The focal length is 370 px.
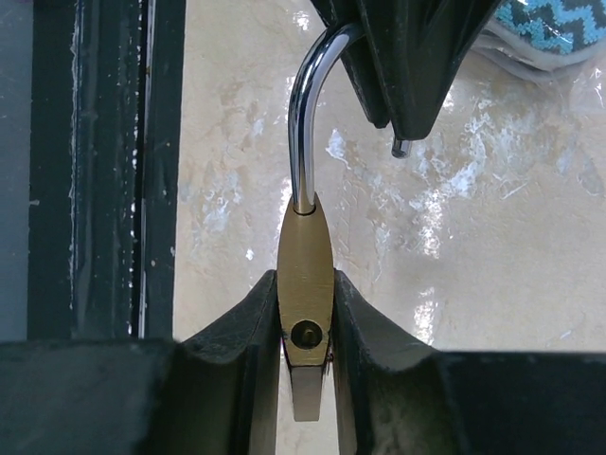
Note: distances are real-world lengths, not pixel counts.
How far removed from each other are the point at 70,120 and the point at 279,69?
202 mm

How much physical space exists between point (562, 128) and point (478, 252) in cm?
10.8

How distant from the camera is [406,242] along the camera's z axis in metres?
0.295

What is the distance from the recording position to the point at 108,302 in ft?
1.136

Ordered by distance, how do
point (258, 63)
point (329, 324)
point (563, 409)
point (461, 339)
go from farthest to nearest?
point (258, 63) > point (461, 339) > point (329, 324) > point (563, 409)

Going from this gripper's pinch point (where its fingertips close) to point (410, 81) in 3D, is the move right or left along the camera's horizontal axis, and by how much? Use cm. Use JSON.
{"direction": "right", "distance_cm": 3.0}

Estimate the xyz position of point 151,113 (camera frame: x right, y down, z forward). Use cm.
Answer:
(-14.3, -10.8, 33.4)

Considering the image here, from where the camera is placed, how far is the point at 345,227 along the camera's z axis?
304 millimetres

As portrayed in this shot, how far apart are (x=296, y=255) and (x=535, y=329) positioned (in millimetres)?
247

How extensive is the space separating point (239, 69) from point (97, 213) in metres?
0.186

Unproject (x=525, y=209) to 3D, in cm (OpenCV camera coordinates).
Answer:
(16.1, -1.8, 27.7)

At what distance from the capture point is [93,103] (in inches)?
13.32

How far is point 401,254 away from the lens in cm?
29.7

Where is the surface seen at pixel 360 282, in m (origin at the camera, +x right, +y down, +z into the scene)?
(0.041, 0.040, 0.304)

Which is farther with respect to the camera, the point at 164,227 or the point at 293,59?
the point at 164,227

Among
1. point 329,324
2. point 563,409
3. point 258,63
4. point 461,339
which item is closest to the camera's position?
point 563,409

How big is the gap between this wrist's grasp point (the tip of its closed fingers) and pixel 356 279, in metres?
0.161

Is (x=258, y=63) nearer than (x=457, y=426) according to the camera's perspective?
No

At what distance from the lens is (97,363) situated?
0.107 ft

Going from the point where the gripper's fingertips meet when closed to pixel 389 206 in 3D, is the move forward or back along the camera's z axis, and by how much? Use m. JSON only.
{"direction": "forward", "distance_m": 0.147}

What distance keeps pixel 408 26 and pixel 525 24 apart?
0.604 ft

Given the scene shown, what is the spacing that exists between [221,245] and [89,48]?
0.217 metres

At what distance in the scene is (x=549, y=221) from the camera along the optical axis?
10.79 inches

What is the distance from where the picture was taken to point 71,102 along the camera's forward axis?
339mm

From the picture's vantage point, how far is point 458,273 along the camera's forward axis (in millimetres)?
289

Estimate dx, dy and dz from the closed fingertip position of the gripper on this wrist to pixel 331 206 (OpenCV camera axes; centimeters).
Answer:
(1.9, -4.0, 15.6)

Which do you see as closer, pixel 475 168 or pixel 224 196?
pixel 475 168
